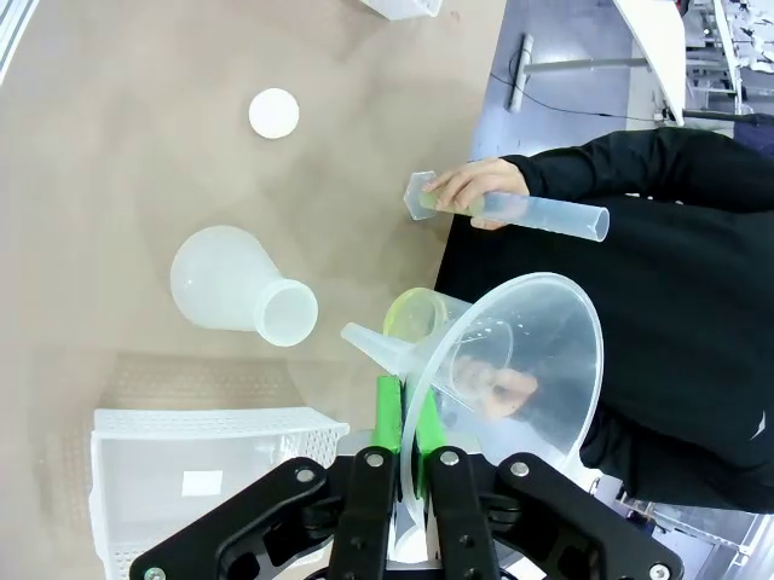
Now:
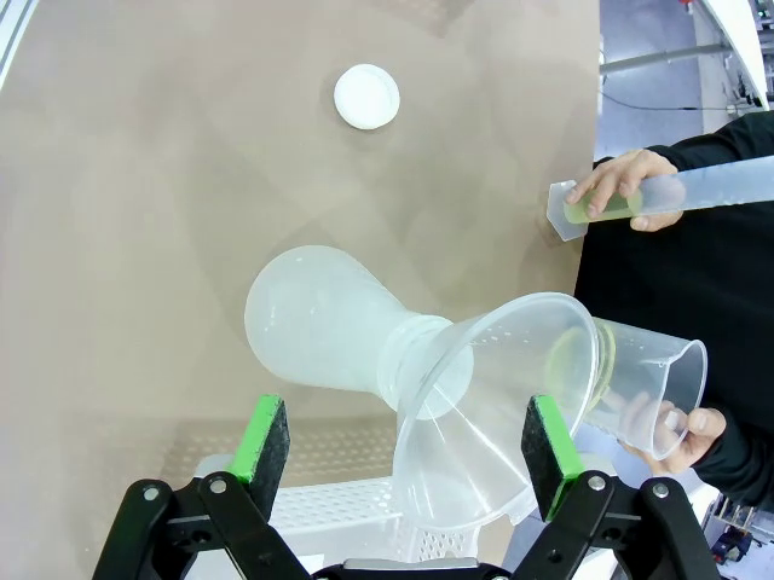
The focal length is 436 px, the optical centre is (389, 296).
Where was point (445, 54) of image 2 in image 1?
[343, 77]
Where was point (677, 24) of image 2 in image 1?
[614, 33]
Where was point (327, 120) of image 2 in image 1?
[242, 130]
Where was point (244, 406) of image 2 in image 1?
[166, 344]
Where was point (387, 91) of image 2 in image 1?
[290, 108]
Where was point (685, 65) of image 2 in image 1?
[615, 73]
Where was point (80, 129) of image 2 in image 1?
[58, 128]
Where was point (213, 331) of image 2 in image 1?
[147, 285]
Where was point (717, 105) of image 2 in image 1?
[642, 113]
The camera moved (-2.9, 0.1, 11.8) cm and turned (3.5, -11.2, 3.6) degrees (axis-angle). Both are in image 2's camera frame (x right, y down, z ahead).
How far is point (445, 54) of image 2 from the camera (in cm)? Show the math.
Match in image 1: (343, 77)
Lens distortion: too large to triangulate
Estimated depth ~ 36.5 cm
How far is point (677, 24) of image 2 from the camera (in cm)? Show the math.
Match in image 1: (614, 33)
Lens distortion: too large to triangulate
Estimated depth ~ 234.9 cm
